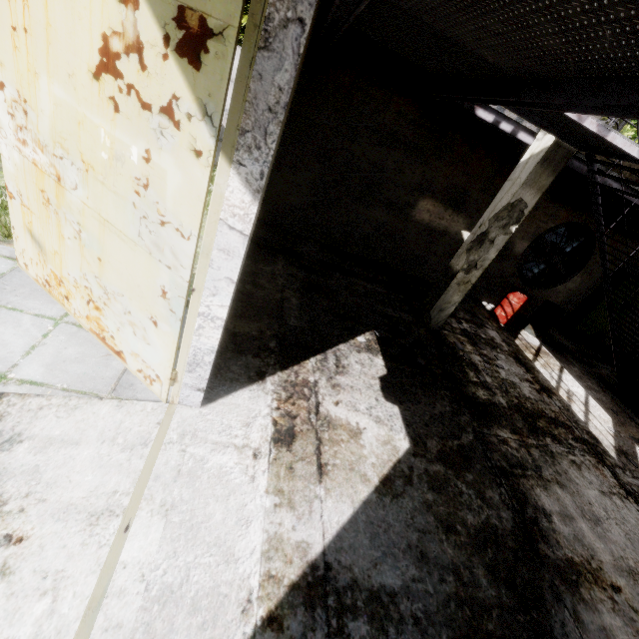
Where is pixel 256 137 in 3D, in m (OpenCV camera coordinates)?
(-0.40, -1.14, 2.00)

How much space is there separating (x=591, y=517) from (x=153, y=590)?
18.3 ft

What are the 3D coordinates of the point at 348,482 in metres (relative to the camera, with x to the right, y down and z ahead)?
(0.32, 1.78, 3.49)

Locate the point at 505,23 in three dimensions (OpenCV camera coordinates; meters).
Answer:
(1.36, -2.16, 2.33)

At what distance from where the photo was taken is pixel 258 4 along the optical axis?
1.65m

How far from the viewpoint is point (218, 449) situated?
321cm

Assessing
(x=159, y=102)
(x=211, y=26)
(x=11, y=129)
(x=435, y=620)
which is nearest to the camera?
(x=211, y=26)

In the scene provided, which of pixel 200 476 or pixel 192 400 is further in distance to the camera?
pixel 192 400

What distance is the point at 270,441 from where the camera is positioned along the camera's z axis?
3.51m

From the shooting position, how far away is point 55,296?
3.80 m

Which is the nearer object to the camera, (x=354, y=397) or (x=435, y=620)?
(x=435, y=620)

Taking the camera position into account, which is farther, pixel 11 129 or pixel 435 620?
pixel 11 129

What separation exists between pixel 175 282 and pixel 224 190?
2.95ft

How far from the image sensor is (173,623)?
2162 millimetres

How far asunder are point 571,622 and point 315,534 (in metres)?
2.82

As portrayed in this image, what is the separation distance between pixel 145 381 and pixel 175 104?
2.63 metres

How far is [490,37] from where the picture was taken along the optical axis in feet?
8.79

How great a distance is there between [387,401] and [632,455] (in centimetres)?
560

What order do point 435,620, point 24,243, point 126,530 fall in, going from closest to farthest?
point 126,530
point 435,620
point 24,243

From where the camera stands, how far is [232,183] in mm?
2154

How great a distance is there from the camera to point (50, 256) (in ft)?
11.6

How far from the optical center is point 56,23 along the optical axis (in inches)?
91.0

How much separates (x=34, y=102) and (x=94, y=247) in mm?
1255
